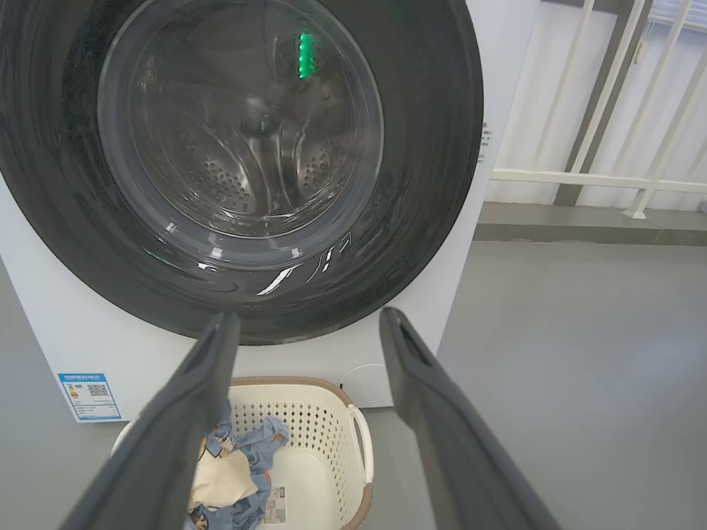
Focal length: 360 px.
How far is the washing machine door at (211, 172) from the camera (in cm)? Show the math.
Real size ≈ 45.7 cm
Edges: (1, 172), (473, 172)
Size in the image = 473 - 1 = 472 px
Distance = focal length · real size / size in the image = 360 · 45.7 / 472 = 34.9 cm
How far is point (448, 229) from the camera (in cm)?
39.0
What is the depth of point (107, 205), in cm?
38.4
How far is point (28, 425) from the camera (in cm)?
55.4
